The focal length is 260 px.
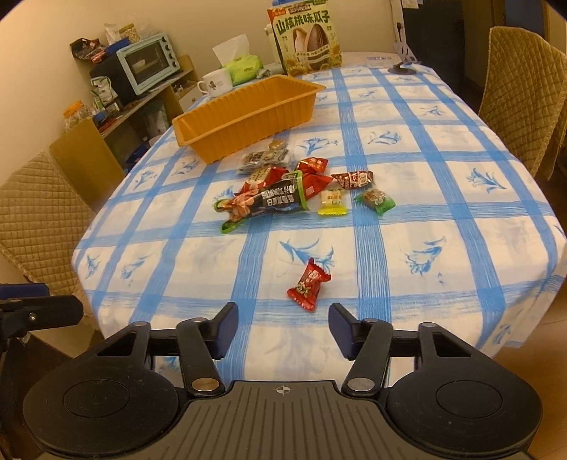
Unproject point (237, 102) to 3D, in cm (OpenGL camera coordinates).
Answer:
(-10.3, 32.4, -53.3)

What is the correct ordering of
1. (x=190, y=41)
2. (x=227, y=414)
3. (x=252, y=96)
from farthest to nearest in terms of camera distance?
1. (x=190, y=41)
2. (x=252, y=96)
3. (x=227, y=414)

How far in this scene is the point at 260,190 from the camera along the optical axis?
293 mm

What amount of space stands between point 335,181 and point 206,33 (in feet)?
4.974

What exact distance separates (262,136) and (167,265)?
278mm

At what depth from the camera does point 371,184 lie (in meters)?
0.310

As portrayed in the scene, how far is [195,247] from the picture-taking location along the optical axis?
31.4 centimetres

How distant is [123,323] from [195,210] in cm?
18.5

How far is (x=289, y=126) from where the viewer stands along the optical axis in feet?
1.480

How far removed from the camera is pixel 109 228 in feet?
1.338

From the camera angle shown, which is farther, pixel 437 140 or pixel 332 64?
pixel 332 64

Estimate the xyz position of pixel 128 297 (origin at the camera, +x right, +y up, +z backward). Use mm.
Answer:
(-193, -65, -286)

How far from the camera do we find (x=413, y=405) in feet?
0.150

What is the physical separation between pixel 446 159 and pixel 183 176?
43.2cm

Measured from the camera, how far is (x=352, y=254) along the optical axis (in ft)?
0.833

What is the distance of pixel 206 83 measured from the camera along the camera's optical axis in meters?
0.709

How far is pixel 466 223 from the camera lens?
9.40 inches

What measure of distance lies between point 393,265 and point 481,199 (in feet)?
0.519

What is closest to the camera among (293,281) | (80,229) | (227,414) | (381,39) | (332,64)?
(227,414)

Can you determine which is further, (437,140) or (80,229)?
(80,229)

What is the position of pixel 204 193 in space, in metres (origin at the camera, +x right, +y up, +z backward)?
(-0.119, 0.078, -0.385)

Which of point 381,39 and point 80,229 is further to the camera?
point 381,39

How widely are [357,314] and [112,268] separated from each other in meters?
0.337
